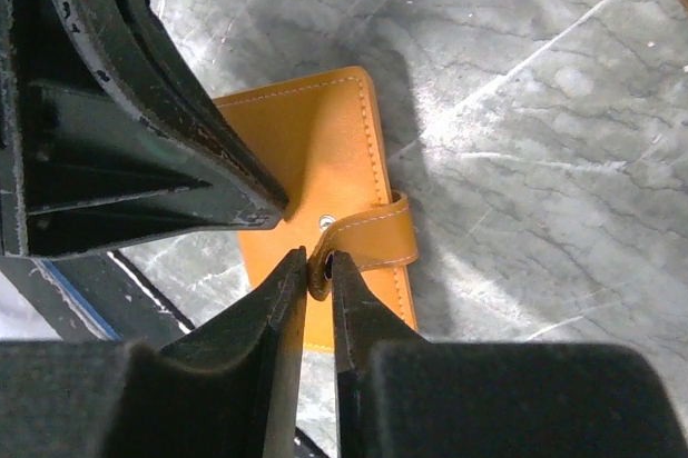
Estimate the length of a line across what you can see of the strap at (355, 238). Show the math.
Real size: about 1.9 cm
Opposite edges: (346, 216), (369, 270)
Size in pixels = sqrt((369 - 346)^2 + (270 - 216)^2) = 59 px
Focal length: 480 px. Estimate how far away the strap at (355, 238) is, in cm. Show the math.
Distance = focal length * real size / size in pixels = 480 * 1.9 / 59 = 15.5 cm
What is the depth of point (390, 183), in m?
0.172
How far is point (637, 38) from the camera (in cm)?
12.1
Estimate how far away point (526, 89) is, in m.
0.138
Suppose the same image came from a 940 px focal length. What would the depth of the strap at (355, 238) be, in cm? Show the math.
Distance = focal length * real size / size in pixels = 940 * 1.9 / 59 = 30.3 cm
